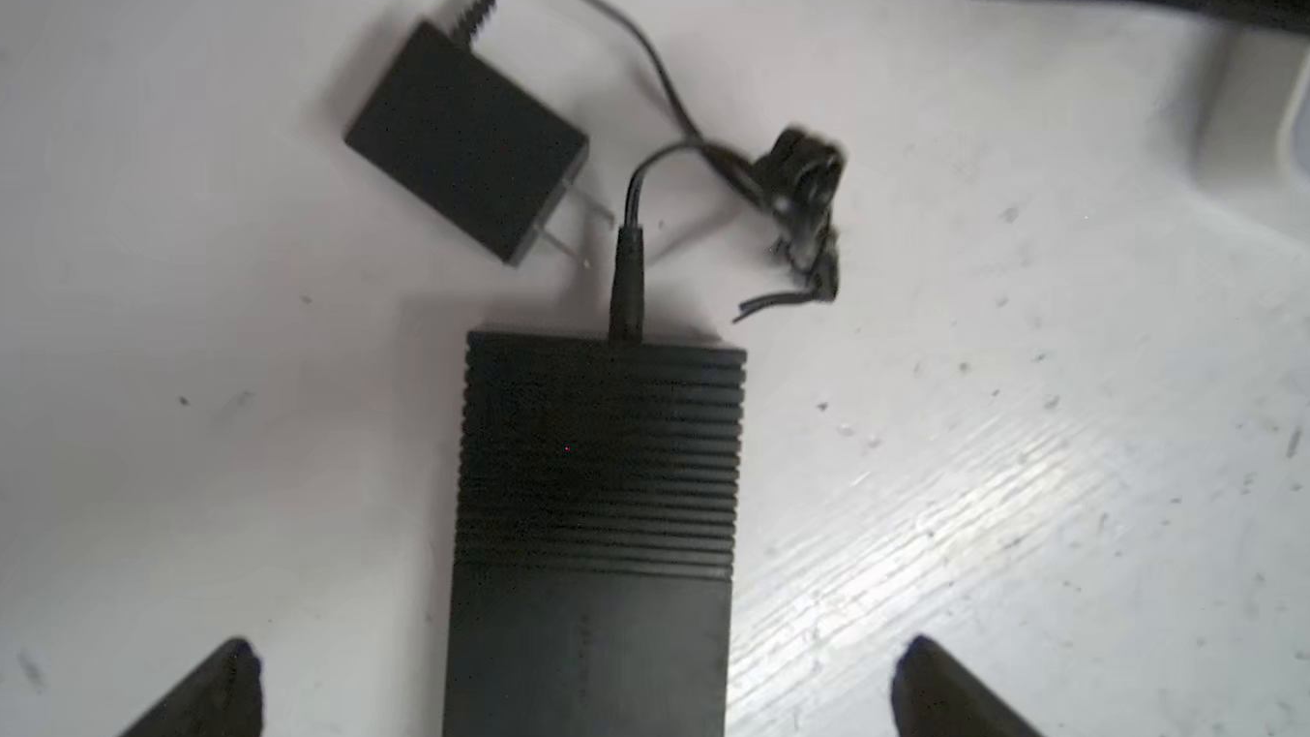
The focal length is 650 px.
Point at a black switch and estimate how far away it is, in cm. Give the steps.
Location: (588, 533)
Endpoints: (451, 609), (729, 624)
Size in pixels = √((729 − 451)² + (624 − 609)²) = 278 px
Actual size ≈ 6.4 cm
Depth = focal length × actual size / size in pixels = 650 × 6.4 / 278 = 15.0 cm
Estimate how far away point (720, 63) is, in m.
0.18
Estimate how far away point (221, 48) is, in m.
0.18
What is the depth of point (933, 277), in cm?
17.8
